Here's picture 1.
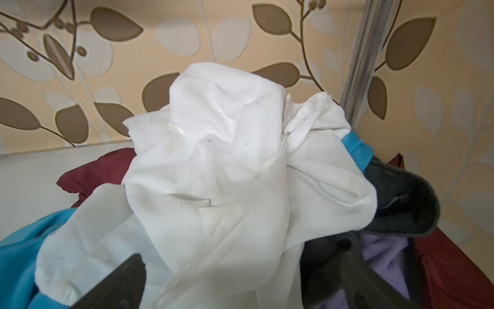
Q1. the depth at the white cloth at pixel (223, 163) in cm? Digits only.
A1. 18.4

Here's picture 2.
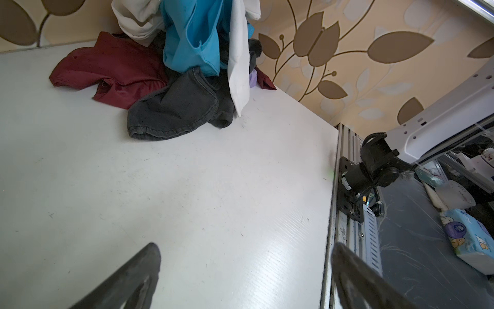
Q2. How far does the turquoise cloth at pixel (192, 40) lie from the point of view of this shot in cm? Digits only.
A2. 32.1

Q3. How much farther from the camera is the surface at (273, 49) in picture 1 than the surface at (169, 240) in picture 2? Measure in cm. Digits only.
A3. 15.3

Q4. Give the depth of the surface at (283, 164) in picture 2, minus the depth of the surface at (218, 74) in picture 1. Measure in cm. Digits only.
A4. 21.1

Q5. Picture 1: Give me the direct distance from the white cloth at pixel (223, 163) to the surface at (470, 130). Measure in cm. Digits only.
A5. 32.7

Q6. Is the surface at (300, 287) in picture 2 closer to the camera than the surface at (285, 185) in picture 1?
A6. no

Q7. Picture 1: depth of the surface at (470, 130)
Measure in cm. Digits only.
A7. 26.8

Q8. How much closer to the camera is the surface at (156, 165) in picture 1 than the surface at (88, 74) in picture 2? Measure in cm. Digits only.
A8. 12.5

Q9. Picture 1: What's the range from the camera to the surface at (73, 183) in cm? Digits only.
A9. 29.7

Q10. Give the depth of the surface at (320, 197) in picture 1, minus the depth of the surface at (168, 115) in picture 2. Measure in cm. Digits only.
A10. -19.1

